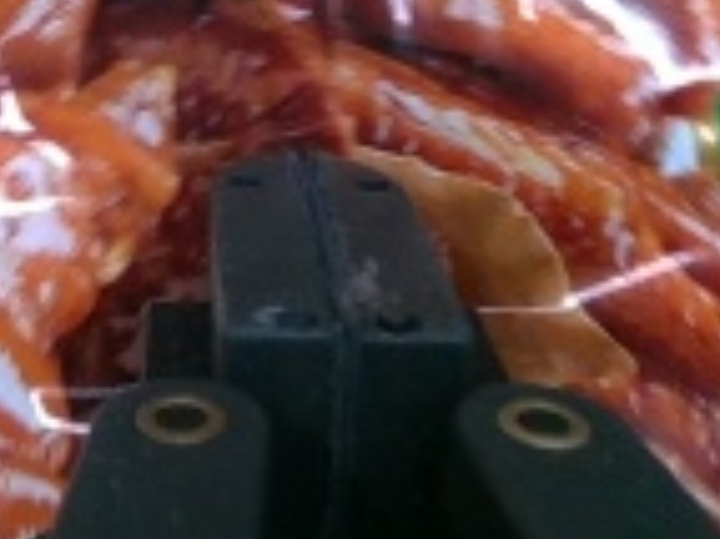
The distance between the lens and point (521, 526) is 6.5 cm.
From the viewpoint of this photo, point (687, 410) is 12.5 cm away.
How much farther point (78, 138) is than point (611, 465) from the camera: 3.9 cm.
